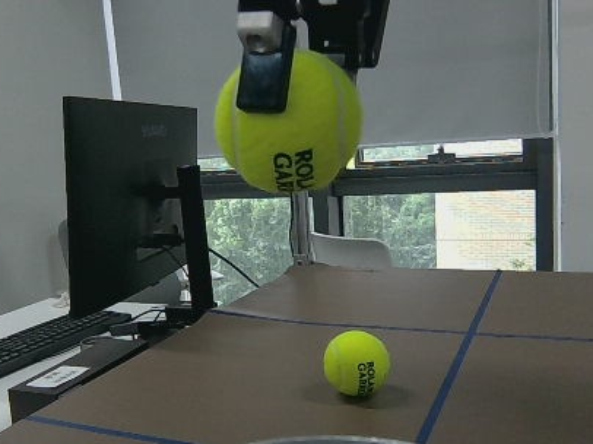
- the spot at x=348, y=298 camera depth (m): 1.122
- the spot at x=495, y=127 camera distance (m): 2.447
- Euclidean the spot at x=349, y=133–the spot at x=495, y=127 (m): 2.276
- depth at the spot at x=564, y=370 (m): 0.770
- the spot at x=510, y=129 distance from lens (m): 2.433
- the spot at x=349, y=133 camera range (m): 0.295
